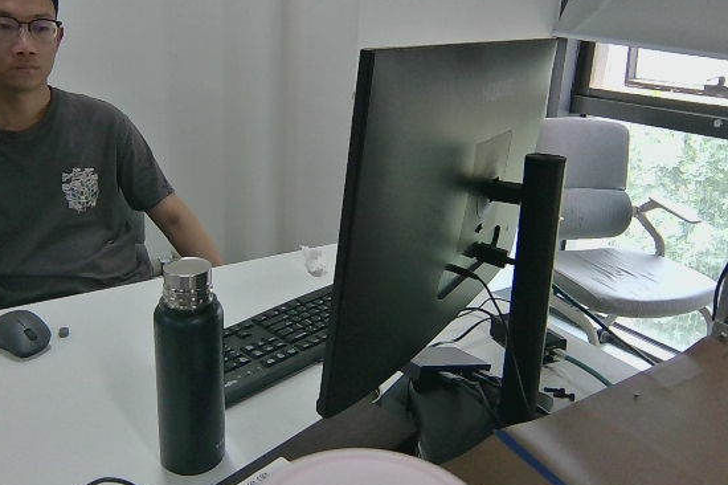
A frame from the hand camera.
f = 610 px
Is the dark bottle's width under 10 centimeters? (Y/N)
Y.
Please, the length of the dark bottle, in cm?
23.0 centimeters.
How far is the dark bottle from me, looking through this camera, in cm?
60.0 centimeters.
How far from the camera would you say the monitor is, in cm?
55.0 centimeters.
